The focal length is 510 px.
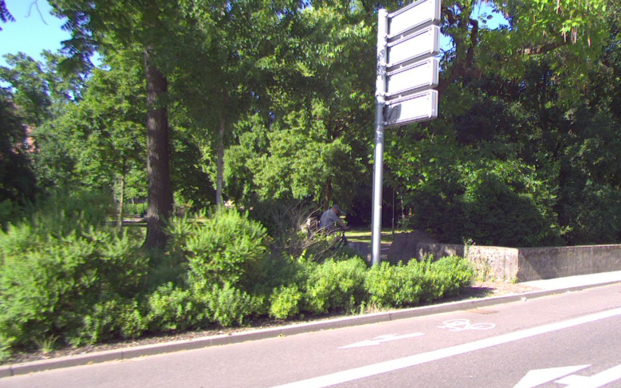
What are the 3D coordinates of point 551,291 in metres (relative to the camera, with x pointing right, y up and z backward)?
(5.27, -2.04, -10.66)

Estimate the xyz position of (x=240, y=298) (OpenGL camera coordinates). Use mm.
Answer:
(-919, -1342, -6890)

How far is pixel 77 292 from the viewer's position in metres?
6.14

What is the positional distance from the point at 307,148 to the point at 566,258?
53.9ft

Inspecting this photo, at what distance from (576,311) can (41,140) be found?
56909 mm

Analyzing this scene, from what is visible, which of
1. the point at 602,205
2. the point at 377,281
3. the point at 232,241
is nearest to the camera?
the point at 232,241

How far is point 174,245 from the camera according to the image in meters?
7.05

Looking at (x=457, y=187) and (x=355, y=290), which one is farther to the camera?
(x=457, y=187)

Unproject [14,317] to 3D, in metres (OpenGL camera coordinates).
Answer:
(-3.13, -1.27, -5.77)

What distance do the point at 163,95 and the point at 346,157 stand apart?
657 inches

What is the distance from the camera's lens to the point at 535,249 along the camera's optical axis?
11.9 m

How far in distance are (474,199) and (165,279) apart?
29.2 ft

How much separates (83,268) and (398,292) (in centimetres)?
470

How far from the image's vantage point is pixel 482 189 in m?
13.3

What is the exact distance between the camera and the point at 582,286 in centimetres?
1142

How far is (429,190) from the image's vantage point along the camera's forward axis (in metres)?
14.3

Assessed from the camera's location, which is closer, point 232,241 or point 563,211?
point 232,241

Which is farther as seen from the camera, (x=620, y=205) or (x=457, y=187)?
(x=620, y=205)

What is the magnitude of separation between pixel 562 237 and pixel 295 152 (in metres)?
15.2

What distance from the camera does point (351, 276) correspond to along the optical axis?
8.26 meters

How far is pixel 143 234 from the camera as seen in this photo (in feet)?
28.1

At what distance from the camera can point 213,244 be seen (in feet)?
22.9

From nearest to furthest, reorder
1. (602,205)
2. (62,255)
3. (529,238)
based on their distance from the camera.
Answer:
(62,255)
(529,238)
(602,205)
